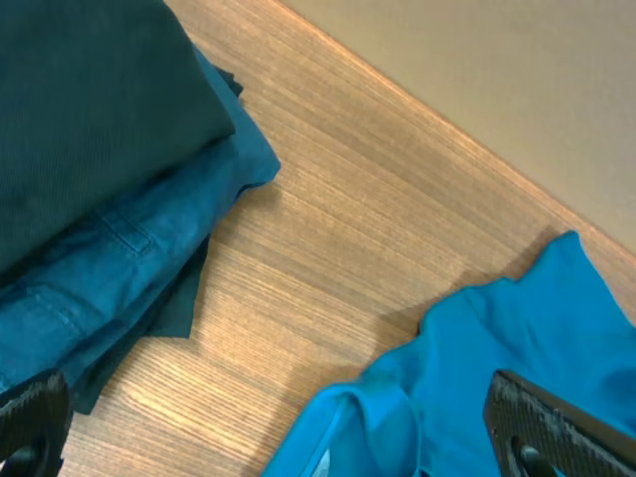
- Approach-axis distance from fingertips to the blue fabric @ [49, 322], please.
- Close to 10.1 cm.
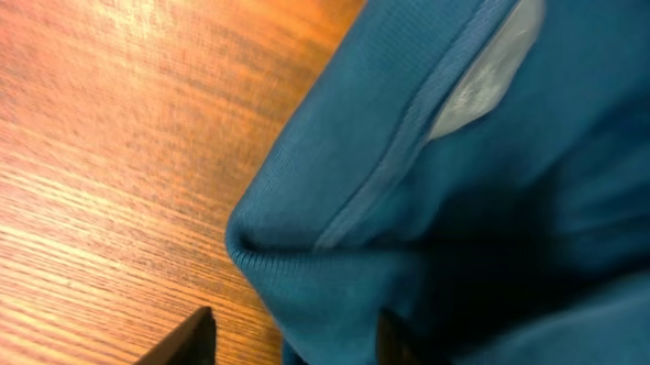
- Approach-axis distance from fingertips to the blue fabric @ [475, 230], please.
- Close to 3.1 cm.
